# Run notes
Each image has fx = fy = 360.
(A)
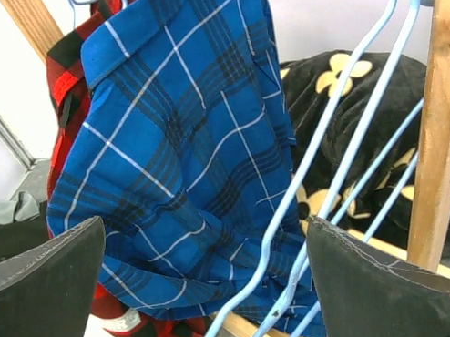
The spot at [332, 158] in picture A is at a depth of 629 millimetres.
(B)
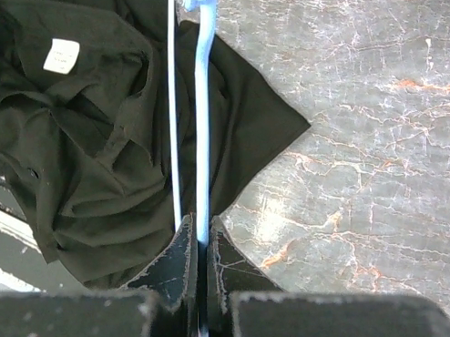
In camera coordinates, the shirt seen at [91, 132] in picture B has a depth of 313 millimetres.
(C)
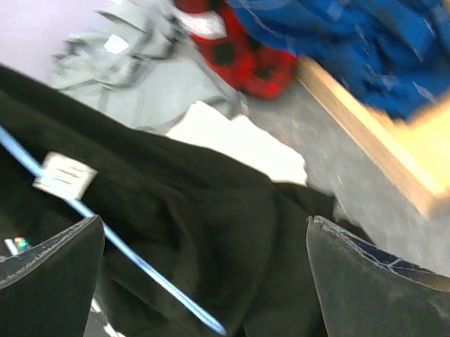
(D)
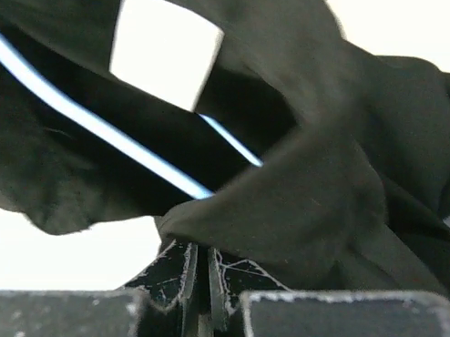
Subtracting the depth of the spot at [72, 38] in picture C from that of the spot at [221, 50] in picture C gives -249 millimetres.
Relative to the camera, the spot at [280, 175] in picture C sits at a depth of 488 millimetres.
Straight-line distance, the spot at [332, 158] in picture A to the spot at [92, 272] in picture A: 555 millimetres.
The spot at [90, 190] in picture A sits 322 millimetres from the camera.
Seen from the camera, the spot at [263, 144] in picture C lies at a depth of 523 millimetres.
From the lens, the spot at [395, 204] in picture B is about 393 millimetres away.
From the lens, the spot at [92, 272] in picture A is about 130 millimetres away.
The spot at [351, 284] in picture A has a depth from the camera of 104 millimetres.
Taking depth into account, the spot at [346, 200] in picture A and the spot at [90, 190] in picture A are 434 millimetres apart.
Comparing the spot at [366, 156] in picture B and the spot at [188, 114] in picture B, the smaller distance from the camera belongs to the spot at [188, 114] in picture B.
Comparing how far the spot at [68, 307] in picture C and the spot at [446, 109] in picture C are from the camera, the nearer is the spot at [68, 307] in picture C.
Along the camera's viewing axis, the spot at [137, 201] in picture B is 349 millimetres out.
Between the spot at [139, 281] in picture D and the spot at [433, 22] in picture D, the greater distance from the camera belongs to the spot at [433, 22] in picture D.
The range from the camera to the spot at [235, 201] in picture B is 404 millimetres.
